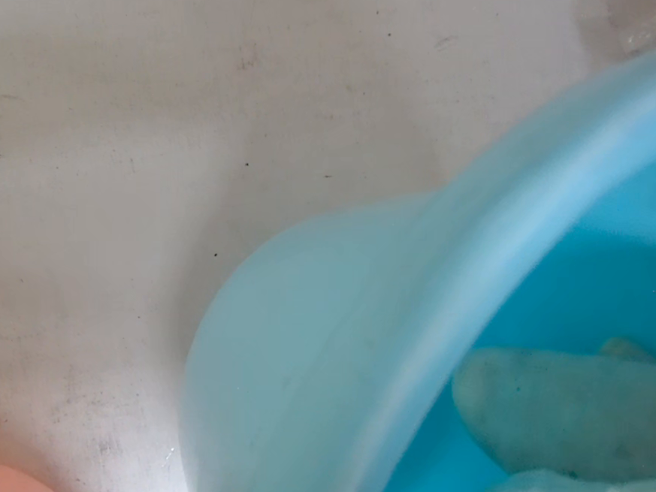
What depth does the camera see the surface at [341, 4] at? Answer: About 11.7 in
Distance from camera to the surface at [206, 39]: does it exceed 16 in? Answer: Nope
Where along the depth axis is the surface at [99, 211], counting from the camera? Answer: About 10.0 in
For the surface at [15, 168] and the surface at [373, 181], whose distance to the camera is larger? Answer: The surface at [373, 181]
